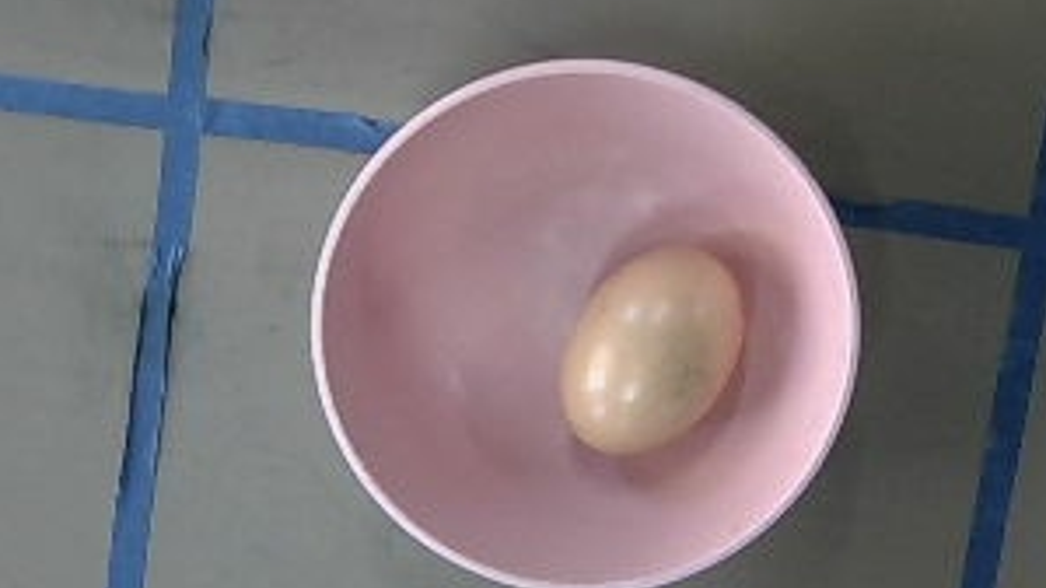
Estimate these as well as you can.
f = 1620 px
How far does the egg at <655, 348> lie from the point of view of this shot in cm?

41.4

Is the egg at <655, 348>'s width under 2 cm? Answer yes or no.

no

